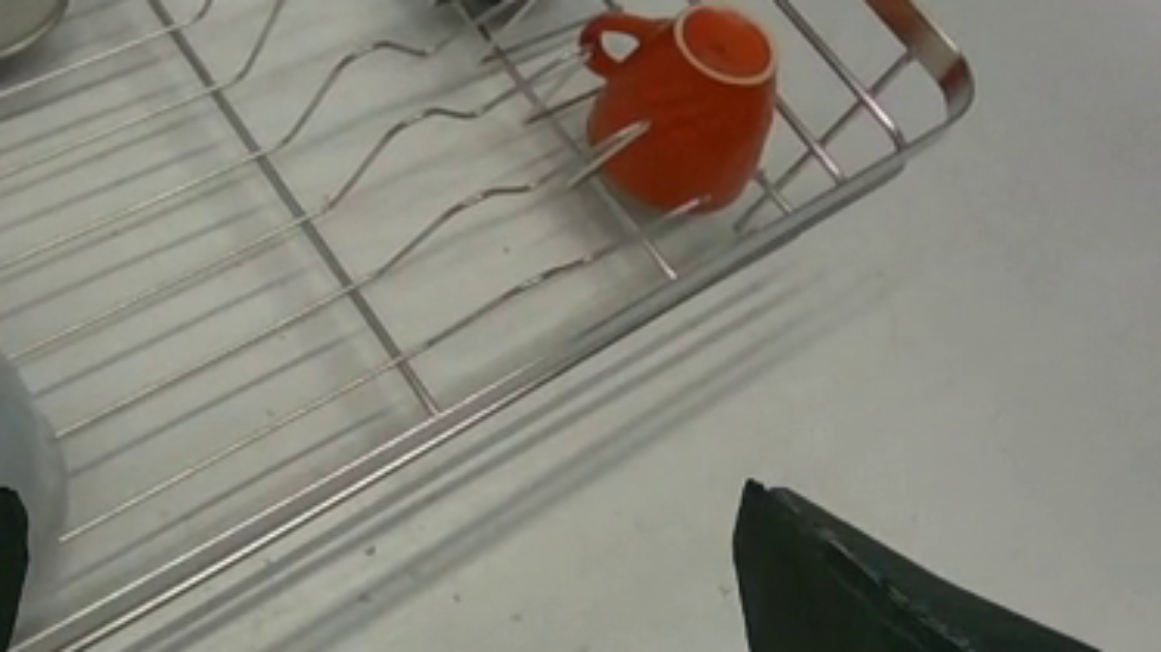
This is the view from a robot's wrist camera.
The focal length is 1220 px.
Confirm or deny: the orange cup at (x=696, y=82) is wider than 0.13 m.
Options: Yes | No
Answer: No
